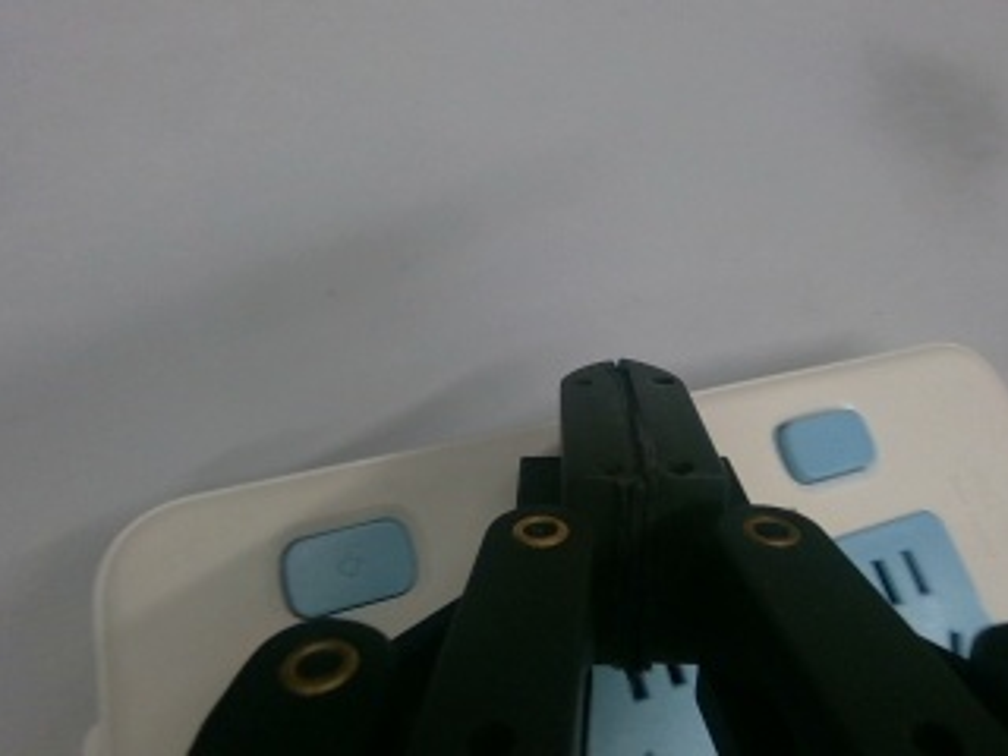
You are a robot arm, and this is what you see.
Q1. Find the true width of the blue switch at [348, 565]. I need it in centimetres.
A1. 1.1cm

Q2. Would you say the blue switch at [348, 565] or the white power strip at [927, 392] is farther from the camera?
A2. the white power strip

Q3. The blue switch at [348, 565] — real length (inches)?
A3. 0.7in

